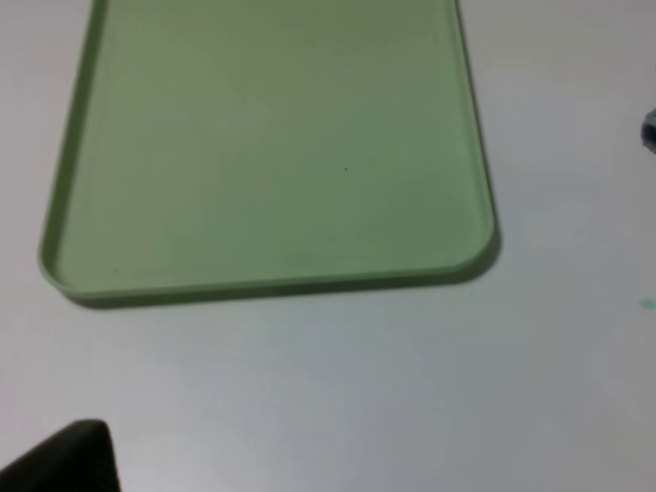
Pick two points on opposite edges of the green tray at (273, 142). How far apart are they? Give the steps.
Actual size ≈ 27.5 cm
Opposite edges: (60, 153), (484, 153)
Size in the image = 484 - 60 = 424 px
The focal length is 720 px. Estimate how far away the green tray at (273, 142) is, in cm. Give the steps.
Depth = focal length · actual size / size in the image = 720 · 27.5 / 424 = 46.7 cm
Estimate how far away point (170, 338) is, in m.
0.408
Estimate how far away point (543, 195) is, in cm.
45.1
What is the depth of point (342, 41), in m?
0.528
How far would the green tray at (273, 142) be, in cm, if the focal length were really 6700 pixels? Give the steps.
Depth = focal length · actual size / size in the image = 6700 · 27.5 / 424 = 434.6 cm
